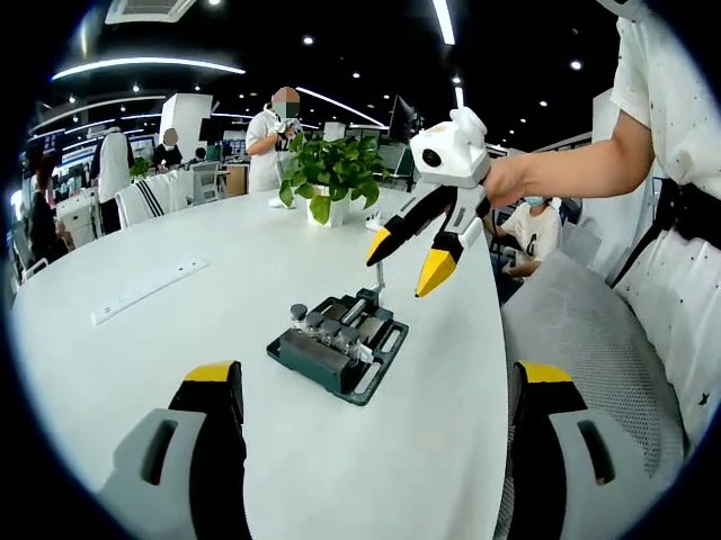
true distance the vise seen at <295, 358> to point <470, 286>: 404 mm
distance from camera to the vise seen at <295, 358>: 226 mm
point <189, 344> → point <179, 196> length: 936 mm
point <232, 228> / point <241, 288> distance: 351 mm
point <325, 464> distance from point <318, 127>: 6860 mm
additional distance point <179, 196> beyond point <470, 286>: 290 mm
